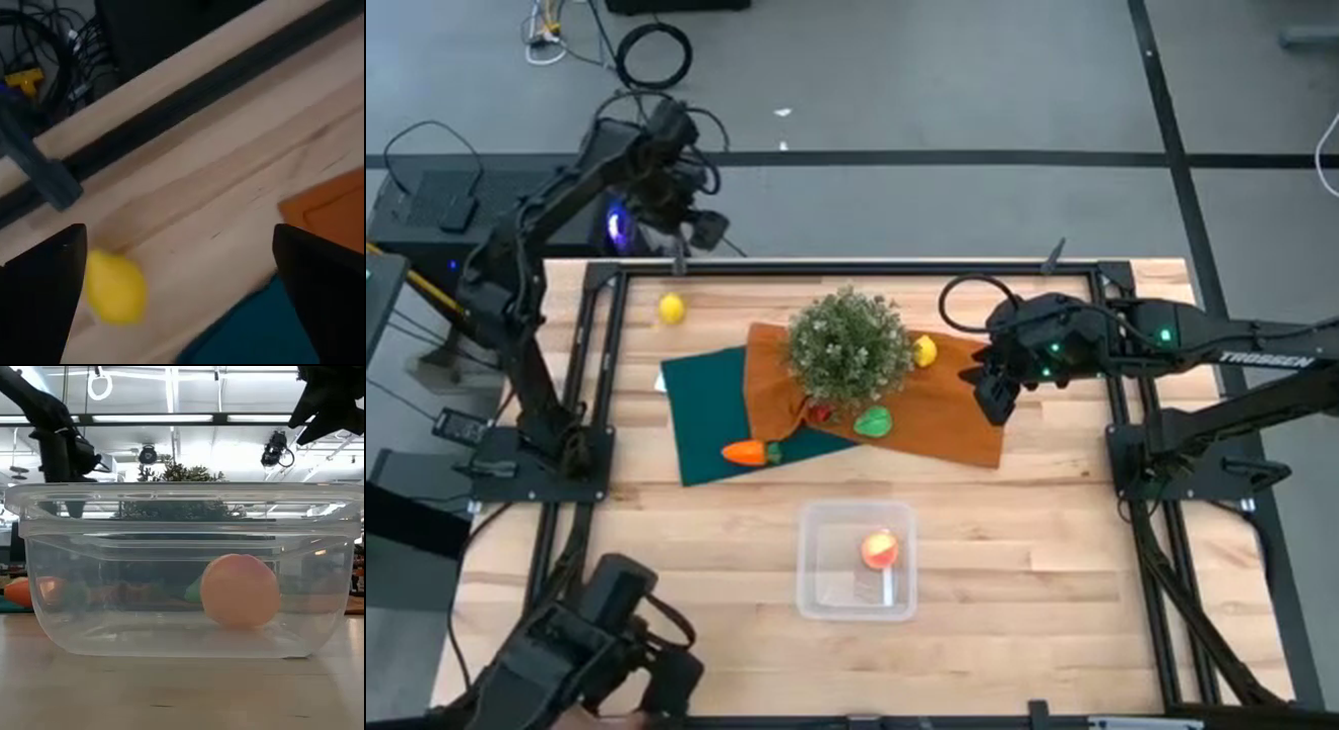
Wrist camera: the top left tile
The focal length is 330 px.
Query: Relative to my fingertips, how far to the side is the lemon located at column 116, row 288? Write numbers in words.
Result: Four centimetres left
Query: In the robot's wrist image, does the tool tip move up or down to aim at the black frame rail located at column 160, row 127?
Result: Up
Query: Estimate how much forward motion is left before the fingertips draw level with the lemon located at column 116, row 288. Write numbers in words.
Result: Ten centimetres
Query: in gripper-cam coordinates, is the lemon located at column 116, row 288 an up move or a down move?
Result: Down
